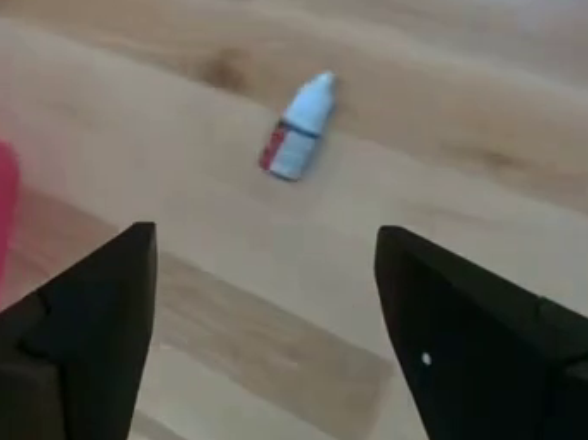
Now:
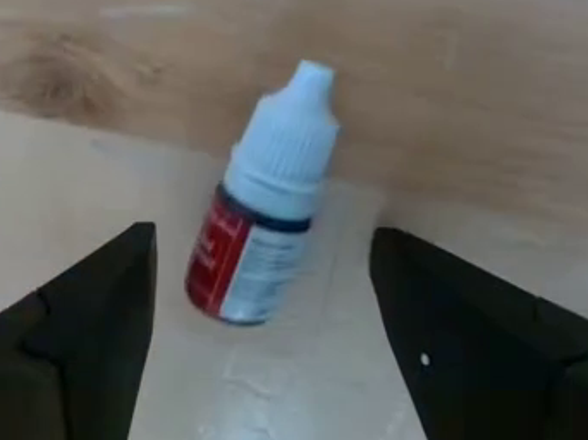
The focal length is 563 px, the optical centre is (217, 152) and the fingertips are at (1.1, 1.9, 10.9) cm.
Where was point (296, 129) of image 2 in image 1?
[317, 97]
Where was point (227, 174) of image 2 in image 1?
[284, 110]
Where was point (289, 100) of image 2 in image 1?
[316, 87]
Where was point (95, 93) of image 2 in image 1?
[238, 78]
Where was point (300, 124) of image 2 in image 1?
[319, 96]
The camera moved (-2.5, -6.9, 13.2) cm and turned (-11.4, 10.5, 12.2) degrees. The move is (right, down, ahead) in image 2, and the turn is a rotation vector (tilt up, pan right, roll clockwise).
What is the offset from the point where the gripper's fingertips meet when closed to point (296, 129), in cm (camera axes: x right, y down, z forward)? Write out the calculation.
Match in image 1: (317, 97)
Lens distortion: small
Corrected for the turn = (317, 97) rotated by (11.4, -10.5, -12.2) degrees = (189, -28)
Parallax in y = -28 - 129 = -157 px
Pixels from centre = -28 - 152 = -180 px
Depth = (focal length × move down - pixels from centre × move ahead) / parallax = (563 × (-6.9) - (-180) × 13.2) / (-157) = (-3884.7 - (-2376)) / (-157) = -1508.7 / (-157) = 9.6 cm
Right of the camera = (x - centre x) × depth / focal length = (296 - 217) × 9.6 / 563 = 1.3 cm
Down from the camera = (y - centre y) × depth / focal length = (129 - 152) × 9.6 / 563 = -0.4 cm
From the fingertips = (right, down, depth) - fingertips = (1.3, -0.4, 9.6) - (1.1, 1.9, 10.9) = (0.2, -2.3, -1.3) cm
Would closing now pinch that exact spot? no
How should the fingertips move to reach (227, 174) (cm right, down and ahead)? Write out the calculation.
Match in image 1: (284, 110)
Lens distortion: small
Corrected for the turn = (284, 110) rotated by (11.4, -10.5, -12.2) degrees = (158, -8)
Parallax in y = -8 - 174 = -182 px
Pixels from centre = -8 - 152 = -160 px
Depth = (focal length × move down - pixels from centre × move ahead) / parallax = (563 × (-6.9) - (-160) × 13.2) / (-182) = (-3884.7 - (-2112)) / (-182) = -1772.7 / (-182) = 9.7 cm
Right of the camera = (x - centre x) × depth / focal length = (227 - 217) × 9.7 / 563 = 0.2 cm
Down from the camera = (y - centre y) × depth / focal length = (174 - 152) × 9.7 / 563 = 0.4 cm
From the fingertips = (right, down, depth) - fingertips = (0.2, 0.4, 9.7) - (1.1, 1.9, 10.9) = (-0.9, -1.5, -1.2) cm
Would closing now pinch that exact spot? maybe
